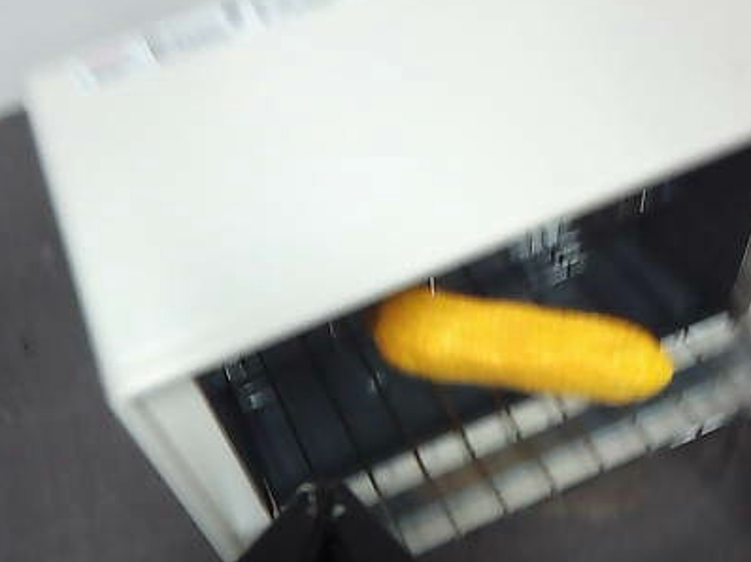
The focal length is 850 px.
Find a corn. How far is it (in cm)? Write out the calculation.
Location: (444, 336)
Endpoints: (372, 325), (672, 368)
Apparent size = sqrt((672 - 372)**2 + (368 - 325)**2) = 303 px
Real size ~ 13.2 cm
Depth = focal length * real size / apparent size = 850 * 13.2 / 303 = 37.0 cm
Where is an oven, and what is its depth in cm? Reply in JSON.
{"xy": [627, 100], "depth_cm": 32.2}
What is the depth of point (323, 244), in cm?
30.7
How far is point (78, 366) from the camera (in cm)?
56.4
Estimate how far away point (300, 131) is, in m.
0.347
